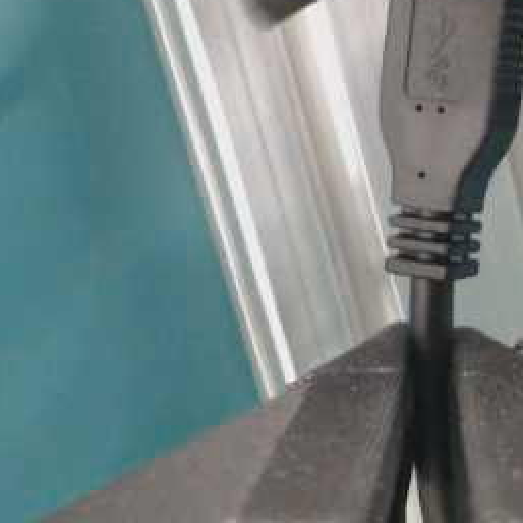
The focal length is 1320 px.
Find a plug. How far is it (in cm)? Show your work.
Pixel: (454, 60)
Edges: (381, 117), (514, 131)
Apparent span = √((514 − 381)² + (131 − 117)²) = 134 px
Actual span ≈ 1.5 cm
Depth = focal length × actual span ÷ apparent span = 1320 × 1.5 ÷ 134 = 14.8 cm
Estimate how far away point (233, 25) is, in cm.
18.3
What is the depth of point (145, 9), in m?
0.202
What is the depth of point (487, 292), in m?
0.207
